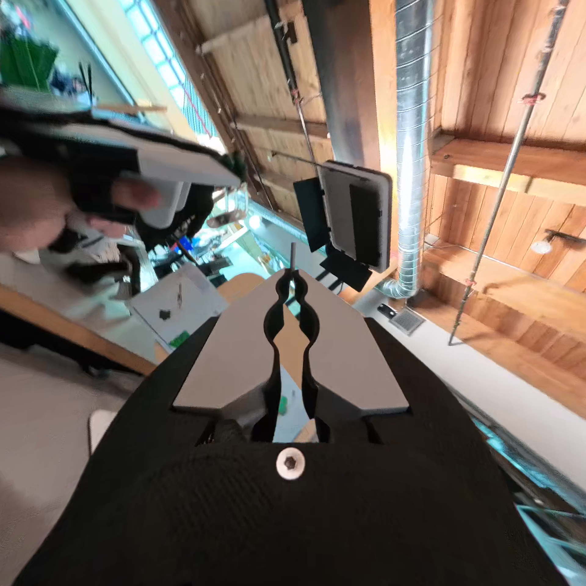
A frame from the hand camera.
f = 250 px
Query: Say which is more distant from the camera: the spot at pixel 363,141 or the spot at pixel 109,21.
Result: the spot at pixel 109,21
Query: I'd like the distance from the camera to the spot at pixel 9,51.
Result: 1.6 feet
Query: Quick one: depth of the spot at pixel 200,77?
Result: 16.0 feet
Query: Of the two, the spot at pixel 577,157 and the spot at pixel 285,540, which is closest to the camera?
Result: the spot at pixel 285,540
